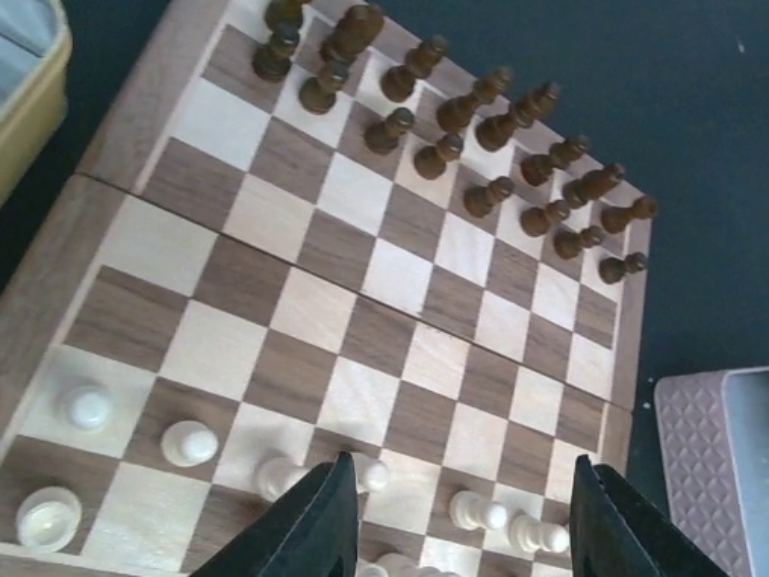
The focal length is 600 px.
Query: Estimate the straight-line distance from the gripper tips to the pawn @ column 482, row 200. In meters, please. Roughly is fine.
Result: 0.21m in a straight line.
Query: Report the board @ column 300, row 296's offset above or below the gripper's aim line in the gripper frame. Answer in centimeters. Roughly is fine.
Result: You'd move 4cm down.
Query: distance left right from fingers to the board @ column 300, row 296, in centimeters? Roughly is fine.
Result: Around 7cm left.
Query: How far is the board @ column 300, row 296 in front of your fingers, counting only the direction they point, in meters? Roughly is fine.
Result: Roughly 0.14m.
